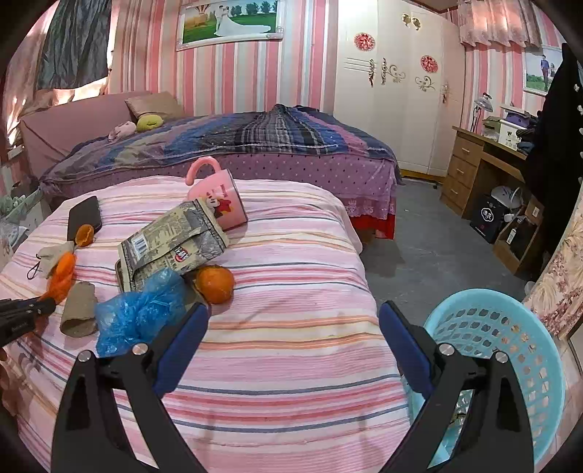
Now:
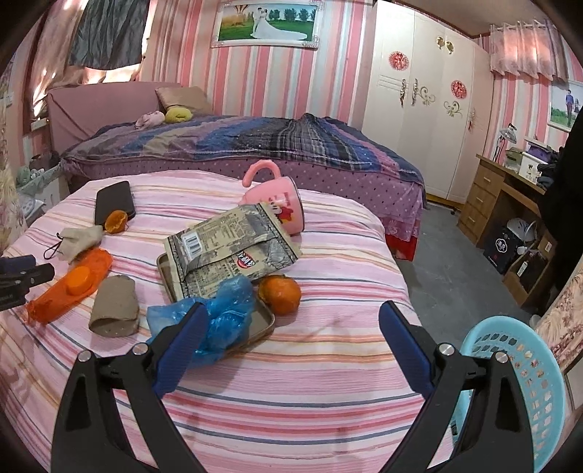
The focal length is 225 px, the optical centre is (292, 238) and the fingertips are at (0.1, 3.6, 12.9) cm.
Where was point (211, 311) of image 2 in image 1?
[139, 302]
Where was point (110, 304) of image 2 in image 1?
[75, 308]
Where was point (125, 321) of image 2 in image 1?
[86, 321]
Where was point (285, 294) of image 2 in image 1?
[214, 283]
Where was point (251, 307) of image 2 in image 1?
[178, 297]
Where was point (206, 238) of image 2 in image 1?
[151, 239]
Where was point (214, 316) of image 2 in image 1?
[141, 307]
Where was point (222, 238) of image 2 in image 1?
[163, 237]
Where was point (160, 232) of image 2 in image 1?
[121, 239]
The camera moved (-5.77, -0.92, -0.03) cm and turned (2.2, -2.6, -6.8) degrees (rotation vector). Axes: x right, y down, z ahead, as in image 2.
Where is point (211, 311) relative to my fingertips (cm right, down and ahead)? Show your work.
Match in image 1: (139, 302)
Lens distortion: too large to triangulate
Depth ≈ 13.8 cm
Right of the camera ≈ -5.4 cm
Down from the camera ≈ 4.9 cm
From the fingertips = (right, down, depth) - fingertips = (-5.4, 4.9, 13.8) - (0.1, 3.6, 12.9) = (-5.5, 1.3, 0.9) cm
Between the fingers? no
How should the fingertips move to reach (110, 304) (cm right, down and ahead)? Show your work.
Match in image 1: (75, 308)
Lens distortion: too large to triangulate
Depth ≈ 14.0 cm
Right of the camera ≈ -15.7 cm
Down from the camera ≈ 5.7 cm
From the fingertips = (right, down, depth) - fingertips = (-15.7, 5.7, 14.0) - (0.1, 3.6, 12.9) = (-15.8, 2.1, 1.1) cm
Between the fingers? no
